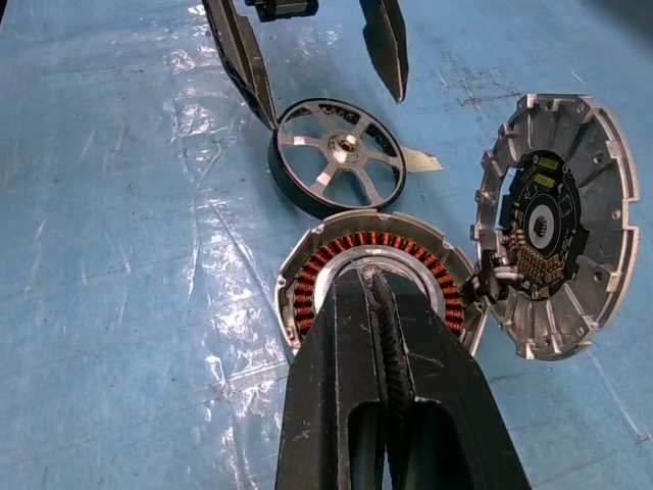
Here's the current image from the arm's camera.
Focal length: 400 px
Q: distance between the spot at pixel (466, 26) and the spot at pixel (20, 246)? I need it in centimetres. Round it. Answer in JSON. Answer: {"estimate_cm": 40}
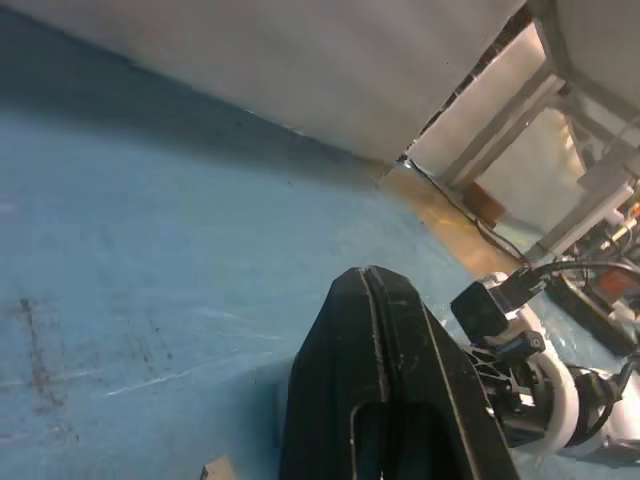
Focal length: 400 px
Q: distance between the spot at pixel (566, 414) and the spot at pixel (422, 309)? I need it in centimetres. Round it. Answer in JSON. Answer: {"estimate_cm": 22}
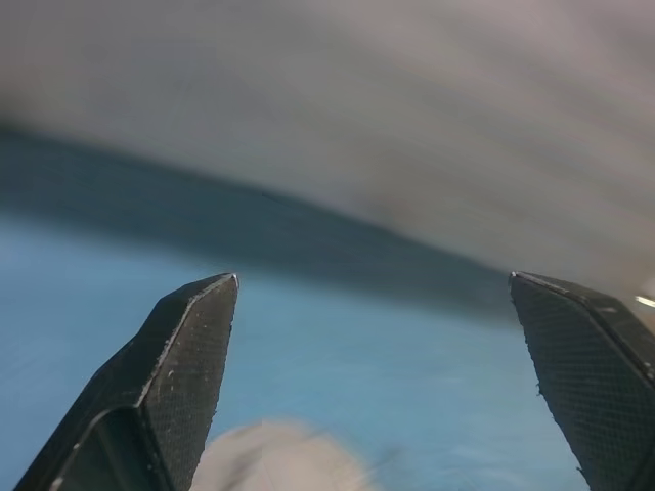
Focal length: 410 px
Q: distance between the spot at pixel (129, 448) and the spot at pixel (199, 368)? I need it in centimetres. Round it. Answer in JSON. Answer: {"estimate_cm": 2}
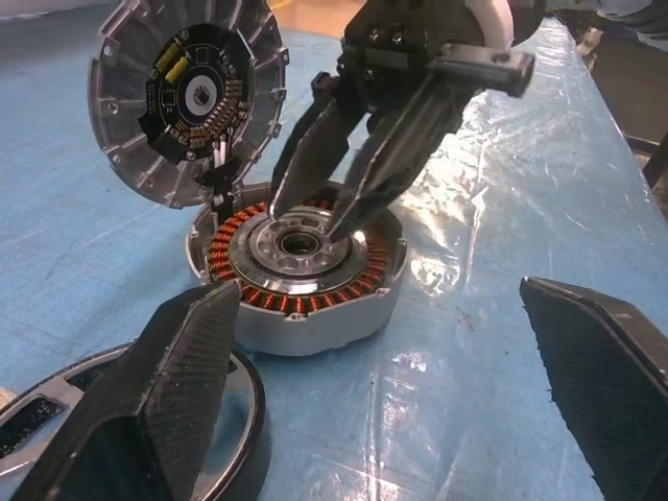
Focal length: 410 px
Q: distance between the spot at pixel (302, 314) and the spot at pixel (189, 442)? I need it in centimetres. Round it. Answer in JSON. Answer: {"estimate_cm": 8}
